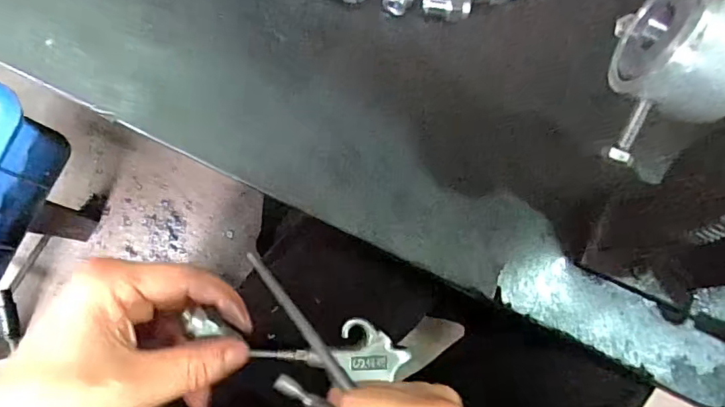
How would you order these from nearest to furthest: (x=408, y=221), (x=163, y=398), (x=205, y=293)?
(x=163, y=398), (x=205, y=293), (x=408, y=221)

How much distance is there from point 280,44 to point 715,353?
358 mm

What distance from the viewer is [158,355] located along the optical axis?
8.34 inches

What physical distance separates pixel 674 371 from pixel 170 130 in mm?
367

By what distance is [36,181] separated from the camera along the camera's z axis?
0.456 m

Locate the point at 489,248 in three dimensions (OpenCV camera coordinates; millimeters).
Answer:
(81, 29, 333)

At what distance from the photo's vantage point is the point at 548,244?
342mm

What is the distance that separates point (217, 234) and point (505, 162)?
63.3 cm

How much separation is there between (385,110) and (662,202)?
174 mm

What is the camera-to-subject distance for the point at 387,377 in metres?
0.373

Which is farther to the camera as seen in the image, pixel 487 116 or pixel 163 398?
pixel 487 116

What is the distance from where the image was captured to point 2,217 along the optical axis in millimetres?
431

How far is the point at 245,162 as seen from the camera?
317 millimetres

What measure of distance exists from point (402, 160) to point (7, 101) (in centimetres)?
28.8

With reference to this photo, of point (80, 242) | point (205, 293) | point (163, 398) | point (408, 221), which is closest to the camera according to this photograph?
point (163, 398)

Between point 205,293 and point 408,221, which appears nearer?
point 205,293

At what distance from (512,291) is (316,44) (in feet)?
0.665

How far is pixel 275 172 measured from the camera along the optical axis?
0.319 metres

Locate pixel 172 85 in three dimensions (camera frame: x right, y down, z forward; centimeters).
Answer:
(-11.7, -7.3, 30.9)

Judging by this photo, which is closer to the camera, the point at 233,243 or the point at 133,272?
the point at 133,272

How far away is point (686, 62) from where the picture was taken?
6.74 inches

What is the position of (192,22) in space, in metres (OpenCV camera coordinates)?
(-0.107, -0.114, 0.316)

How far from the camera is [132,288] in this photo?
21.8cm
